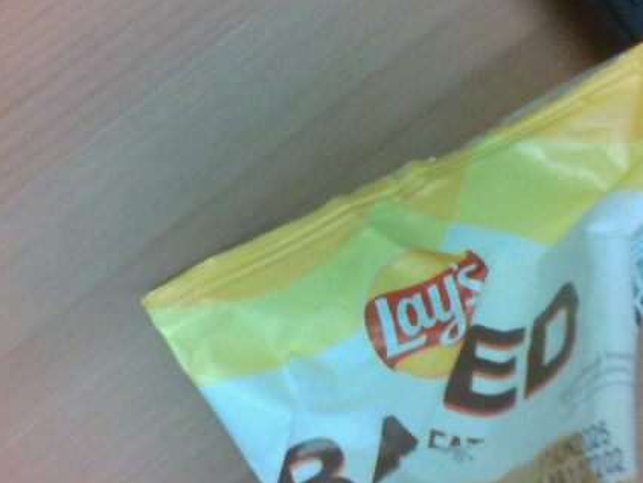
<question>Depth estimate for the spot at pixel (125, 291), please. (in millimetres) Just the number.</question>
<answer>211</answer>
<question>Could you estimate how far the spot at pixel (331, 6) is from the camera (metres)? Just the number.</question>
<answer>0.211</answer>
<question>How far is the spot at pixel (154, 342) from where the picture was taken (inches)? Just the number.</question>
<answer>8.3</answer>
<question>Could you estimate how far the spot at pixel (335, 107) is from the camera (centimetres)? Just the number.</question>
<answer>21.2</answer>
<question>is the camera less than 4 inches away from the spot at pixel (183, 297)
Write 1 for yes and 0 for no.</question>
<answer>0</answer>
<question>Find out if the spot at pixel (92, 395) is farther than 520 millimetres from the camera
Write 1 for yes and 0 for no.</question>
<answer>0</answer>
